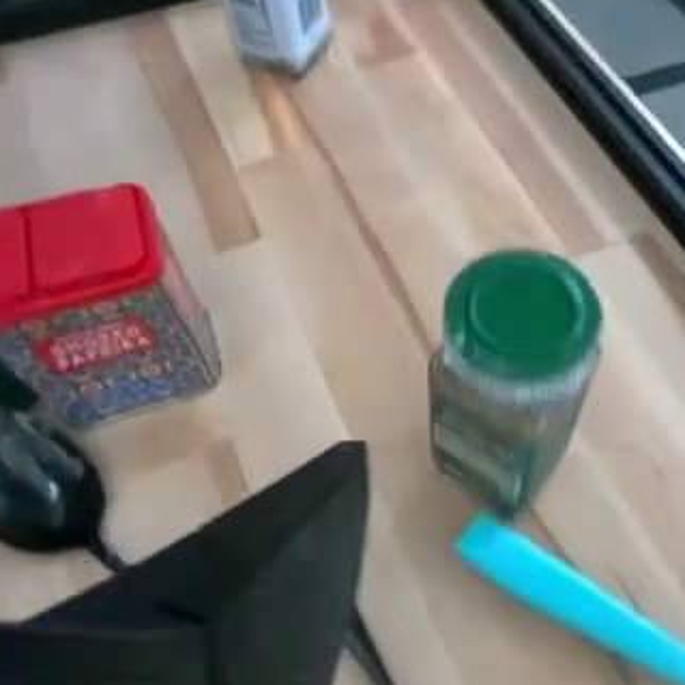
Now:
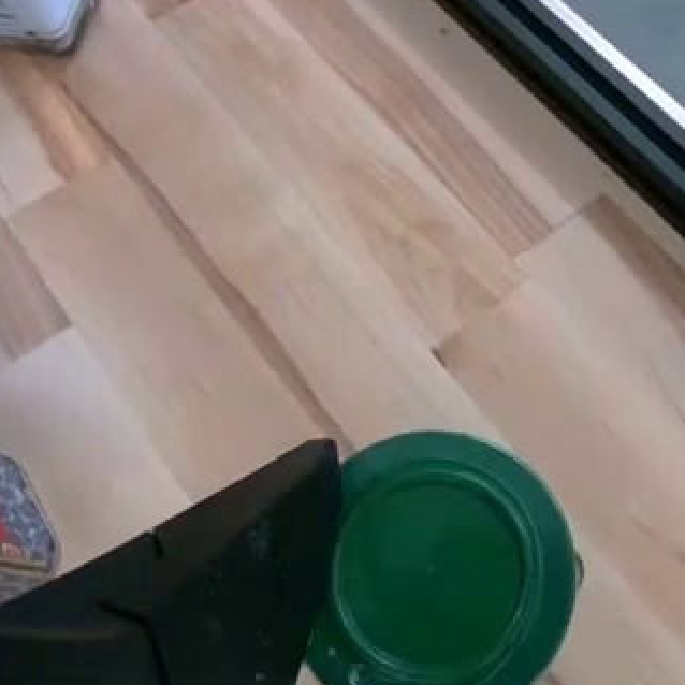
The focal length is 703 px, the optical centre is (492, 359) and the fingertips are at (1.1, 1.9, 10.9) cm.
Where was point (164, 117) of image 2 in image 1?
[352, 127]
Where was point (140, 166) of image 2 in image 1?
[330, 153]
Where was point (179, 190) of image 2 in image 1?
[352, 172]
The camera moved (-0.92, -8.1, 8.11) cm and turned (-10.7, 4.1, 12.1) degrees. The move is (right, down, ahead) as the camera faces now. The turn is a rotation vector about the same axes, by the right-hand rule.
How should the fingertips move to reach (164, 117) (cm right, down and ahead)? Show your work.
Match in image 1: (352, 127)
Lens distortion: small
Without the rotation = (352, 127) rotated by (10.7, -4.1, -12.1) degrees = (220, 9)
Disparity in y = 9 - 117 = -108 px
Pixels from centre = 9 - 359 = -350 px
Depth = (focal length × move down - pixels from centre × move ahead) / disparity = (703 × (-8.1) - (-350) × 8.11) / (-108) = (-5694.3 - (-2838.5)) / (-108) = -2855.8 / (-108) = 26.4 cm
Right of the camera ≈ -12.5 cm
Down from the camera ≈ -9.2 cm
From the fingertips = (right, down, depth) - fingertips = (-12.5, -9.2, 26.4) - (1.1, 1.9, 10.9) = (-13.6, -11.1, 15.5) cm
Between the fingers? no
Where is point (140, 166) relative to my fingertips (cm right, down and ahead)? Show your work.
Match in image 1: (330, 153)
Lens distortion: small
Without the rotation = (330, 153) rotated by (10.7, -4.1, -12.1) degrees = (204, 44)
Disparity in y = 44 - 166 = -122 px
Pixels from centre = 44 - 359 = -315 px
Depth = (focal length × move down - pixels from centre × move ahead) / disparity = (703 × (-8.1) - (-315) × 8.11) / (-122) = (-5694.3 - (-2554.65)) / (-122) = -3139.65 / (-122) = 25.7 cm
Right of the camera = (x - centre x) × depth / focal length = (140 - 492) × 25.7 / 703 = -12.9 cm
Down from the camera = (y - centre y) × depth / focal length = (166 - 359) × 25.7 / 703 = -7.1 cm
From the fingertips = (right, down, depth) - fingertips = (-12.9, -7.1, 25.7) - (1.1, 1.9, 10.9) = (-14.0, -9.0, 14.8) cm
Between the fingers? no
